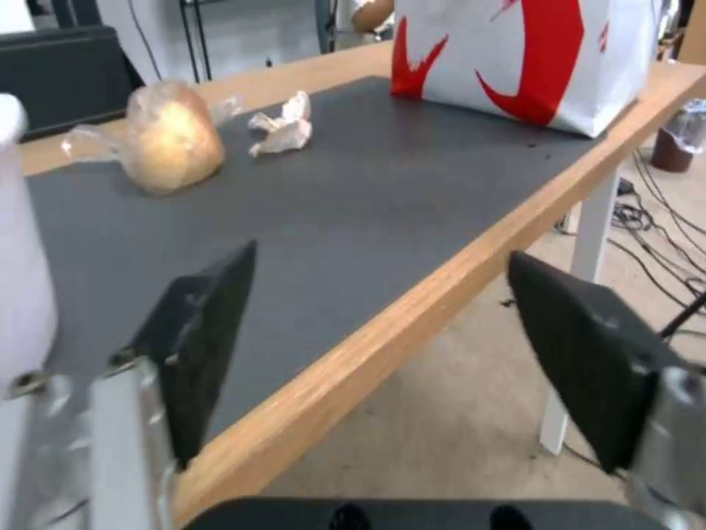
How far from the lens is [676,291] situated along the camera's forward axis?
4.665 feet

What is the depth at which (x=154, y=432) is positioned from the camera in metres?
0.071

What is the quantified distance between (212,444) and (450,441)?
0.992 m

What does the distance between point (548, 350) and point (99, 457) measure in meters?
0.114

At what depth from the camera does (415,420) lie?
1085 mm

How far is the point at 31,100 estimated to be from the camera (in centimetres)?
46.1

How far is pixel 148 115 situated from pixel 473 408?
1.041 m

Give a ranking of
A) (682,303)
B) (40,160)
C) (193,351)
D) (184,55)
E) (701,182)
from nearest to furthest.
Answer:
(193,351) → (40,160) → (682,303) → (701,182) → (184,55)

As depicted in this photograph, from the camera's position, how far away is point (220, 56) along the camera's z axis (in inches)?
108.90

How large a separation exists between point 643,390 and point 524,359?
126.0 centimetres

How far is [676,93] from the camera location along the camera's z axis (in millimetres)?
496

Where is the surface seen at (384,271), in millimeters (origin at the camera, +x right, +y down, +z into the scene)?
(22, 4, 243)

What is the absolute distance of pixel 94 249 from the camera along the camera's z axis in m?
0.281

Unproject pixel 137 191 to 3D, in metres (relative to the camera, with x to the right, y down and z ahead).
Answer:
(-0.211, -0.054, 0.349)

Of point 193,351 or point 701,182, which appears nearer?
point 193,351

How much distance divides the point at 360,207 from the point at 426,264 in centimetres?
8.4

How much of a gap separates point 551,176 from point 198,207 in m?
0.327

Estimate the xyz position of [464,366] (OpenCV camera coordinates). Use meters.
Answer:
(0.384, 0.259, 1.210)

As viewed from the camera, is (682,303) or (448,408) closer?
(448,408)

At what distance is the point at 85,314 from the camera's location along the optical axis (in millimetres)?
226

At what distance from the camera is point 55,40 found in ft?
1.499

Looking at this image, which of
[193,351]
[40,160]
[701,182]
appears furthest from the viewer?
[701,182]

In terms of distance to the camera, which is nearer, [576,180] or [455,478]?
[576,180]
